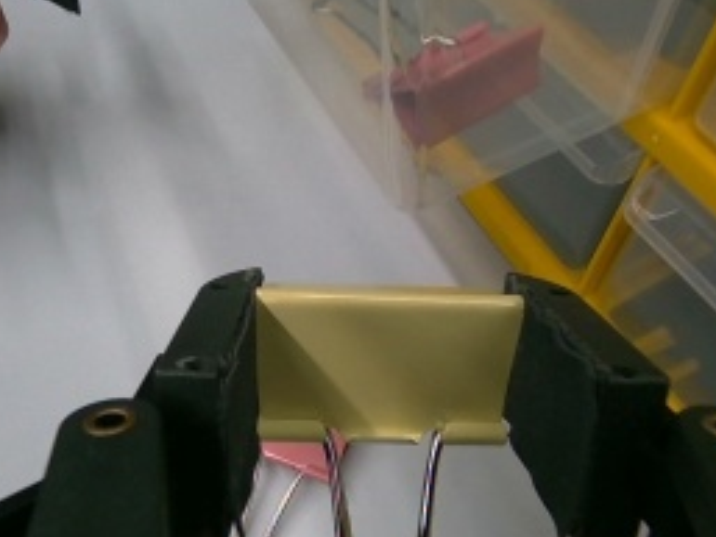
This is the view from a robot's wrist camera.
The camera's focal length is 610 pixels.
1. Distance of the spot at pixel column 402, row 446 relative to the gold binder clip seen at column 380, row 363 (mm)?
174 mm
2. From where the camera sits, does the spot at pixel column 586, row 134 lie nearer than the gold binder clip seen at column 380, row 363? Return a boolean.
False
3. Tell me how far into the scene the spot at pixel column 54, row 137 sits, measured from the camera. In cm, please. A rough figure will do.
35 cm
